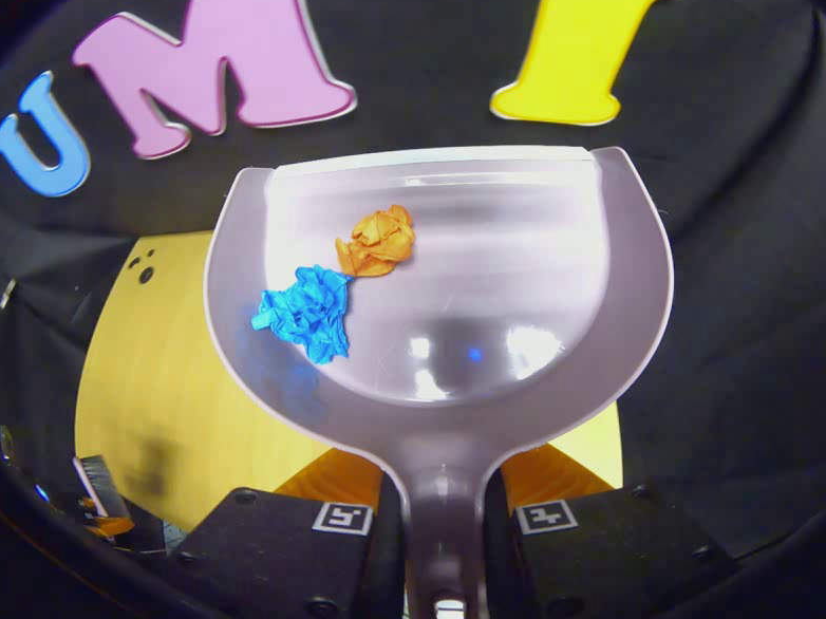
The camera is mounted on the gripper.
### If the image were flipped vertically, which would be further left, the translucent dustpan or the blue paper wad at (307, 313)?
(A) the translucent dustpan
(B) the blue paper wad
(B)

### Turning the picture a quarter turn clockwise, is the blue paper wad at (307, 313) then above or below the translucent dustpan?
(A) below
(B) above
(B)

